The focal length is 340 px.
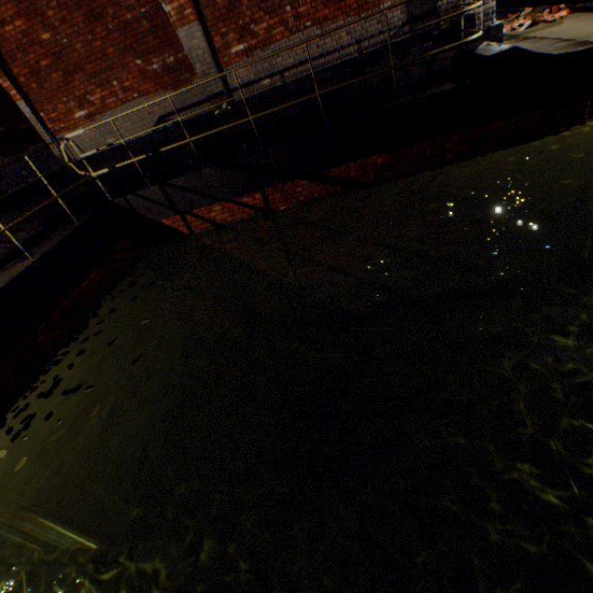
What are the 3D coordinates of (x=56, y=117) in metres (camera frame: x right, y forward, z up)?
(-5.88, 8.71, 4.39)

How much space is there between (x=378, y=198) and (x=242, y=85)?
4.12m

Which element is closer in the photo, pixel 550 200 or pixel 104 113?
pixel 550 200

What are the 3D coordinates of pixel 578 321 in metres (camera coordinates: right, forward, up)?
(5.83, 6.92, -0.51)

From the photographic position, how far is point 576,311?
23.2 ft

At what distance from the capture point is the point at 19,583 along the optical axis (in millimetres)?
6394

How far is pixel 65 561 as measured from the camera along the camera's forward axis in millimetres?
6123

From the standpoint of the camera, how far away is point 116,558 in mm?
5815

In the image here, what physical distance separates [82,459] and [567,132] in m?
9.64

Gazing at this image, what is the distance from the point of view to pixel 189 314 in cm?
935

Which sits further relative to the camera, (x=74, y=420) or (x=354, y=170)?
(x=354, y=170)

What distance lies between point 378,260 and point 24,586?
30.2ft

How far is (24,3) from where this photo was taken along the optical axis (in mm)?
7369

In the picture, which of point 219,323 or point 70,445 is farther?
point 219,323

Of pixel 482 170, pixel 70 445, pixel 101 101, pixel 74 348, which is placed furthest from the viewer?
pixel 101 101

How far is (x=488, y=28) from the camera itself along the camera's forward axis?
6.65 meters

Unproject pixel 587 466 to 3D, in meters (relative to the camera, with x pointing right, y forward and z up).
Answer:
(4.65, 5.33, -2.72)

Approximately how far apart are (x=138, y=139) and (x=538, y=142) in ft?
28.4

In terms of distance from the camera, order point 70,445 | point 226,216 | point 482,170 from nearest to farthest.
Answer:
1. point 70,445
2. point 482,170
3. point 226,216

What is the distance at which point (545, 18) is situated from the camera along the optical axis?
8.23m

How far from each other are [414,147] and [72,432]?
7548mm

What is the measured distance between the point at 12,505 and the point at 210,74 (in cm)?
857

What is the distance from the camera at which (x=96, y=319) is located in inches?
255
